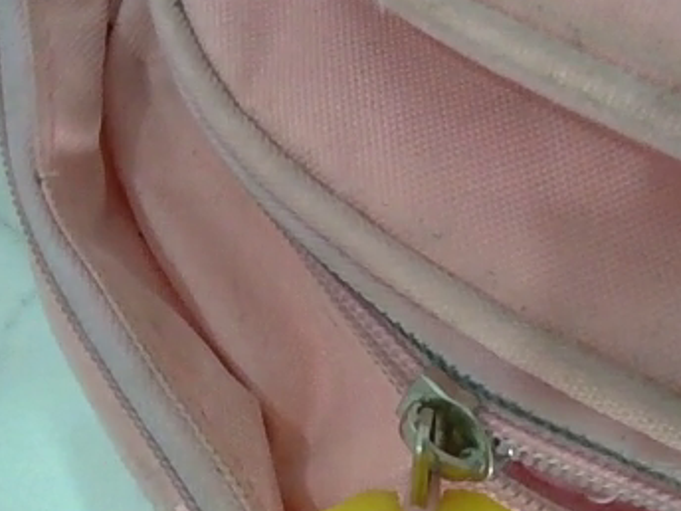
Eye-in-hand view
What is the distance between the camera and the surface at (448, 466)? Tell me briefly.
In camera coordinates, the surface at (448, 466) has a depth of 9.1 cm.
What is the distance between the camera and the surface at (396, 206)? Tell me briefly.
In camera coordinates, the surface at (396, 206) has a depth of 9.7 cm.
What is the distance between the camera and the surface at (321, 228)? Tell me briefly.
In camera coordinates, the surface at (321, 228) has a depth of 9.8 cm.
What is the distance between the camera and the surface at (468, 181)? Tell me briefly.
In camera coordinates, the surface at (468, 181) has a depth of 9.6 cm.
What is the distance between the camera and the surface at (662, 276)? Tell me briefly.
In camera coordinates, the surface at (662, 276) has a depth of 9.1 cm.
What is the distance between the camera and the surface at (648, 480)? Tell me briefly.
In camera coordinates, the surface at (648, 480) has a depth of 8.9 cm.
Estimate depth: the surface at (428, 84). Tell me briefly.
The surface at (428, 84) is at a depth of 9.8 cm.
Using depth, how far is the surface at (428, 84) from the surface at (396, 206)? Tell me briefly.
The 3D distance between the surface at (428, 84) and the surface at (396, 206) comes to 1.6 cm.
